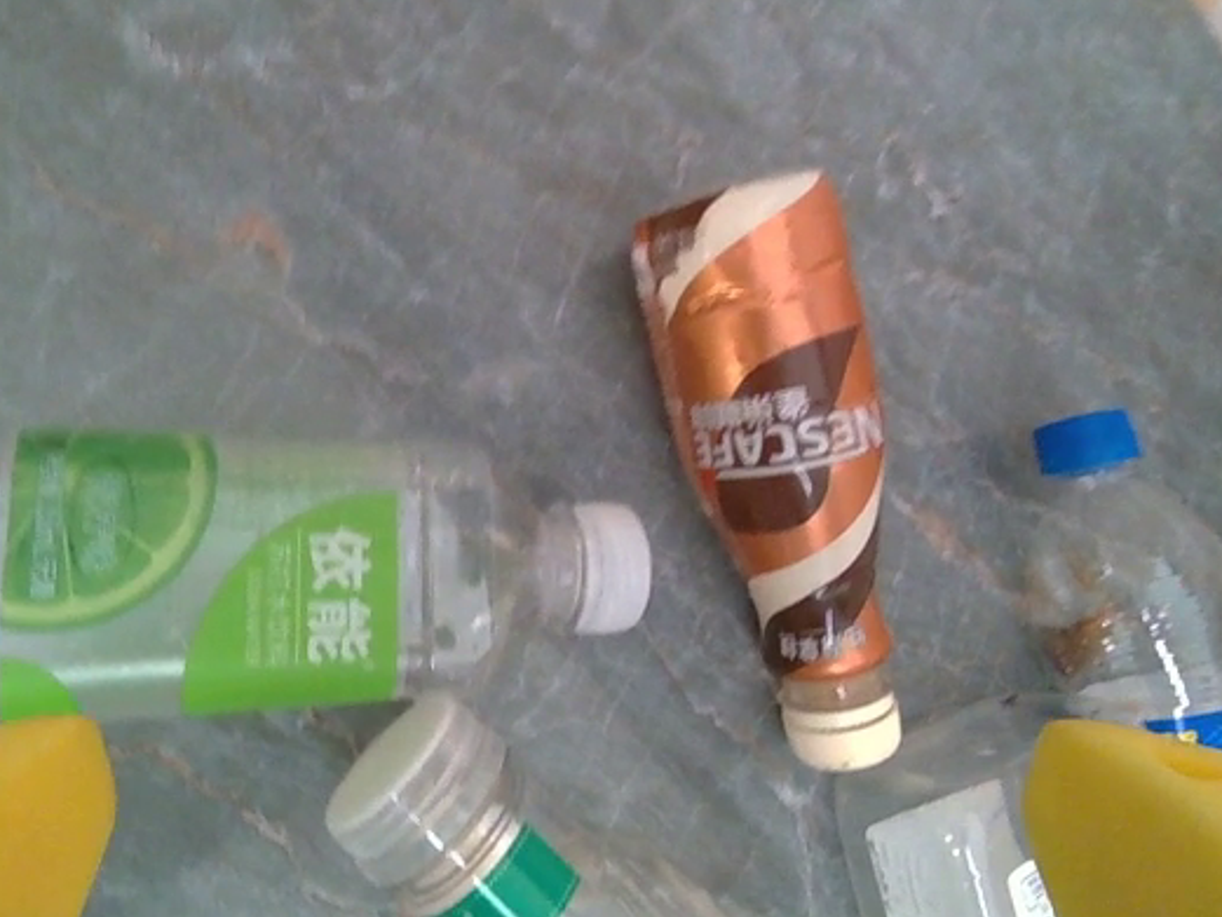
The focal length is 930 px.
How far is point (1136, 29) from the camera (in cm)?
41.3
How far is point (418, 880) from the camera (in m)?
0.192
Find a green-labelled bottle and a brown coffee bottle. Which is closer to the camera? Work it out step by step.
Green-labelled bottle: pixel (216, 573), depth: about 17.5 cm
Brown coffee bottle: pixel (775, 467), depth: about 23.8 cm
Comparison: 17.5 < 23.8
Closer: green-labelled bottle
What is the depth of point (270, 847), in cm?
22.2
